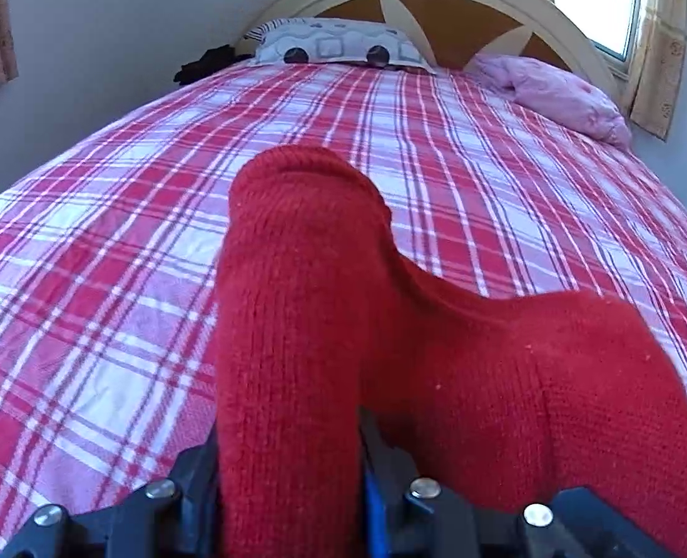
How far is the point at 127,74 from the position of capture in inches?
53.80

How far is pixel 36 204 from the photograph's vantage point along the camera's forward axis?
345 mm

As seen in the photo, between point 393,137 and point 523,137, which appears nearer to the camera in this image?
point 393,137

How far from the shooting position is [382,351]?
123mm

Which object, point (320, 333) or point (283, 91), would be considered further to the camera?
point (283, 91)

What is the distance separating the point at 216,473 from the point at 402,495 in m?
0.045

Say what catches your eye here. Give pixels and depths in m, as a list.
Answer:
- bed [23, 300]: 0.230 m
- pink pillow [555, 91]: 1.046 m
- patterned pillow [336, 44]: 1.090 m

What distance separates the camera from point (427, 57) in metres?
1.451

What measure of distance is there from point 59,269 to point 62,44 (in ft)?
4.506

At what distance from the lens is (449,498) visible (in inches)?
2.84

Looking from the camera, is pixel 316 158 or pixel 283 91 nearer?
pixel 316 158

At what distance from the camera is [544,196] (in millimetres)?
514

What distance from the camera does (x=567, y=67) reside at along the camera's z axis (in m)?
1.307

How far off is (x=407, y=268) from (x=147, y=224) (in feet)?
0.918

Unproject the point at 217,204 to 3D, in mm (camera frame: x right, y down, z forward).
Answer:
(-126, -78, 370)

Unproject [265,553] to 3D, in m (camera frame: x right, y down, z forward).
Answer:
(-0.016, 0.061, 0.068)

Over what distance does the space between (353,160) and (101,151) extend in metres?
0.362

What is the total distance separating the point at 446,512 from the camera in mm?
68
